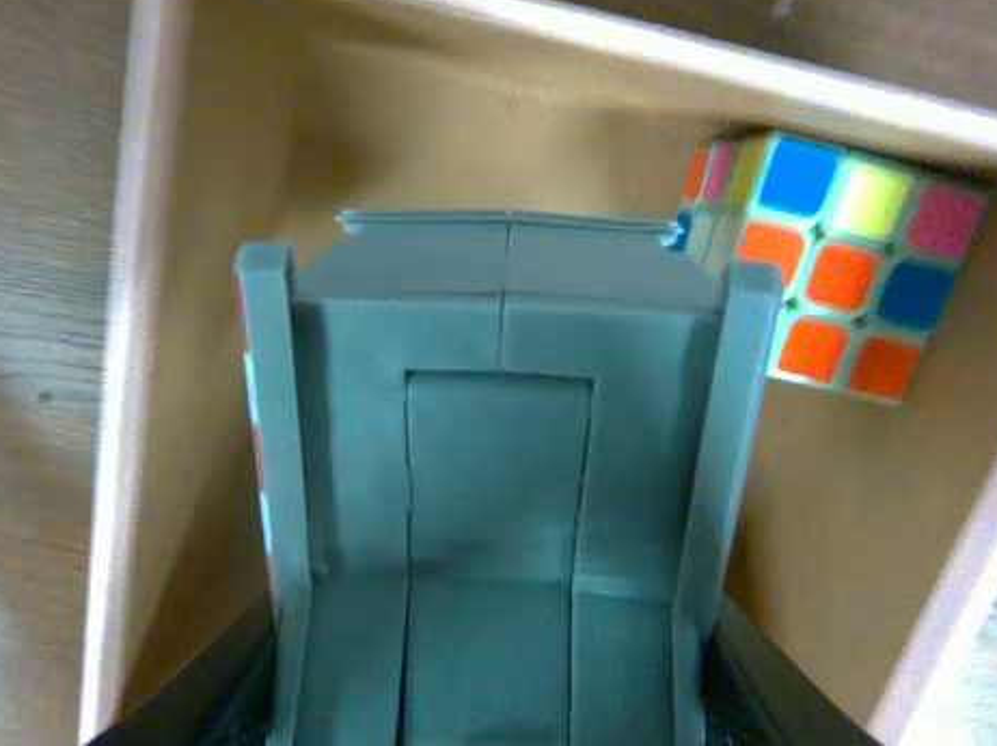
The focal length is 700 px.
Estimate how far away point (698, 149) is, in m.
0.218
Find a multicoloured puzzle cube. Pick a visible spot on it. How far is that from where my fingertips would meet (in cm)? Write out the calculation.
Where the fingertips would meet: at (462, 612), depth: about 9.5 cm
Multicoloured puzzle cube: at (862, 220), depth: about 16.6 cm
Ahead = object depth - fingertip depth = 16.6 - 9.5 = 7.1 cm
Right of the fingertips: about 9.5 cm
Down from the fingertips: about -6.7 cm
Total distance = sqrt(ahead^2 + right^2 + down^2) = sqrt(7.1^2 + 9.5^2 + (-6.7)^2) = 13.6 cm
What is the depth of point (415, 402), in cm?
6.9
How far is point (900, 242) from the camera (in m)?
0.167
